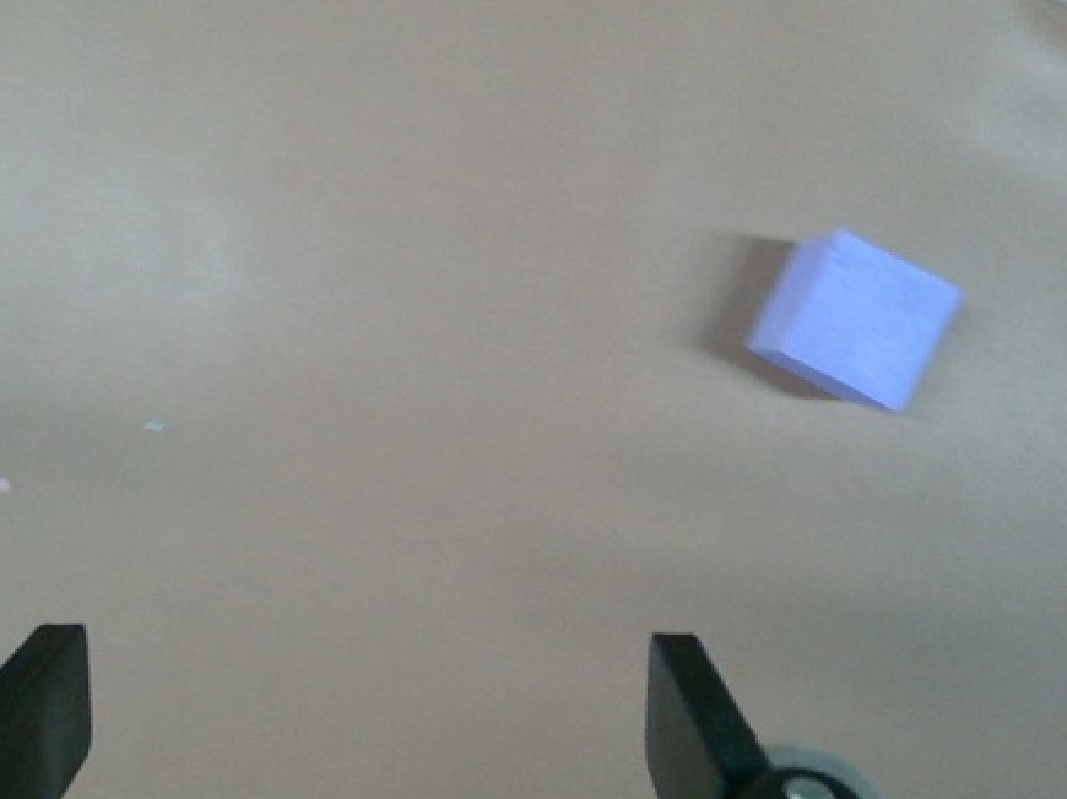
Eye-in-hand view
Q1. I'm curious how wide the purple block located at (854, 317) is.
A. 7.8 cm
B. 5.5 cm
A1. A

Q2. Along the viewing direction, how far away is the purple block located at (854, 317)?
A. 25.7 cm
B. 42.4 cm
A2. B

